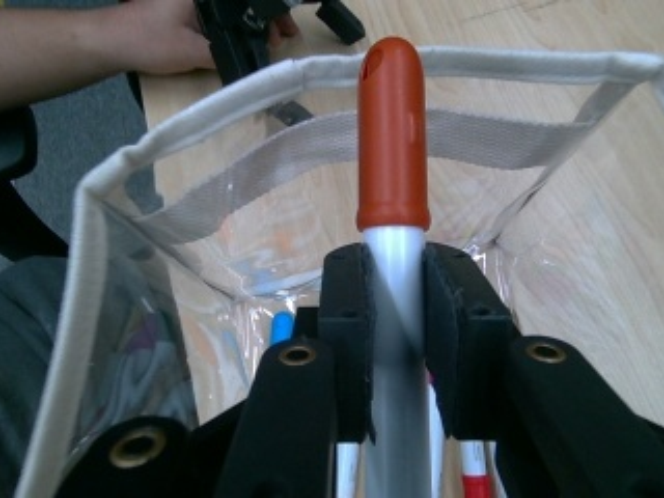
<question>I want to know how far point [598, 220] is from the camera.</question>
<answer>329 millimeters.</answer>
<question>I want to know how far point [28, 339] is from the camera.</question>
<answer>355 millimeters.</answer>
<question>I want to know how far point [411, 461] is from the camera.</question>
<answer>102 millimeters.</answer>
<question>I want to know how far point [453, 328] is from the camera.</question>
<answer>80 millimeters.</answer>
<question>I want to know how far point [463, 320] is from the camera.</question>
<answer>77 millimeters.</answer>
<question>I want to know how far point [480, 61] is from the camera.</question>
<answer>144 millimeters.</answer>
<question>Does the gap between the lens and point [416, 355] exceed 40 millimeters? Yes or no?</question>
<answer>Yes.</answer>
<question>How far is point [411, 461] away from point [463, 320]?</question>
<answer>44 millimeters.</answer>
